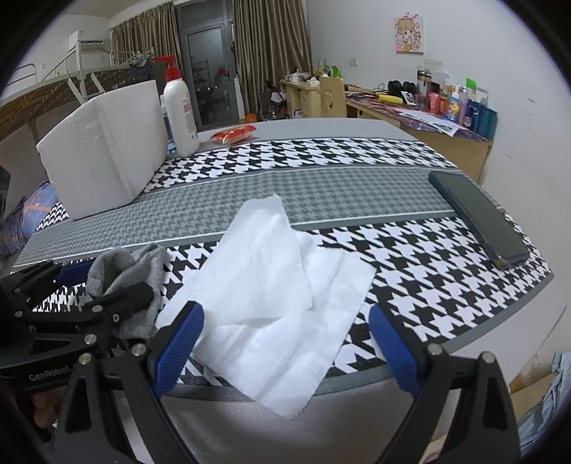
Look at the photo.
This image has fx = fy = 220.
Depth to pixel (290, 131), please. (Unit: cm) Tell me briefly. -> Approximately 38.8 cm.
For pixel (403, 230) and pixel (445, 347), how much farther from the camera is the first? (Unit: cm) Tell me briefly. -> Roughly 7.5 cm.
does the white tissue seen at (274, 289) sit further than 6 cm away from the lens -> Yes
